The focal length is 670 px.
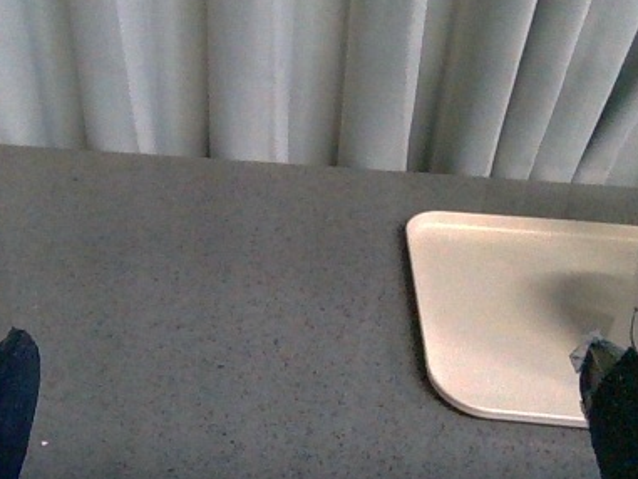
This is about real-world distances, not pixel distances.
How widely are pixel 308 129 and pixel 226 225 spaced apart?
6.41 inches

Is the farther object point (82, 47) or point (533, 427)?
point (82, 47)

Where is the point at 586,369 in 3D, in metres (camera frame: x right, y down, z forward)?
(0.039, 0.019, 0.105)

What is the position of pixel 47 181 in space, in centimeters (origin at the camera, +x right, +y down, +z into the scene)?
(-26.7, -5.7, 63.2)

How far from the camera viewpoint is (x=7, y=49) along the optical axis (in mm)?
619

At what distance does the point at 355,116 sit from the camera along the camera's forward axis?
0.668 m

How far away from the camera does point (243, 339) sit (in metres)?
0.459

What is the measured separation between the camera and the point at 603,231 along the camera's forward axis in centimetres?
61.1

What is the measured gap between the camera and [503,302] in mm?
520

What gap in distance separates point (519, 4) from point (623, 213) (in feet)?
0.735

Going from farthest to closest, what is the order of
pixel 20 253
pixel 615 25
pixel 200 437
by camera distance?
pixel 615 25 → pixel 20 253 → pixel 200 437

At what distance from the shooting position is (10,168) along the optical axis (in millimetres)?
650

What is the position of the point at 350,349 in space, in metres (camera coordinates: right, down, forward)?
(0.021, 0.074, 0.461)

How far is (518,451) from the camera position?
401 mm

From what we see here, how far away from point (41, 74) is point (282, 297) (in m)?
0.367

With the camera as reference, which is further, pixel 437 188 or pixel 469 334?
pixel 437 188

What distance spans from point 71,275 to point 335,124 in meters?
0.323

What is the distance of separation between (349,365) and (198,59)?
35.8 cm

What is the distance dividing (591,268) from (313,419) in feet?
0.943

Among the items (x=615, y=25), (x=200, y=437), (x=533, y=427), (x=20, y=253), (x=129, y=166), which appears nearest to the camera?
(x=200, y=437)

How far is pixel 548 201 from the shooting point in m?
0.668

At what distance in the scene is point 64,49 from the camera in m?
0.635

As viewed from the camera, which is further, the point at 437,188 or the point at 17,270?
the point at 437,188
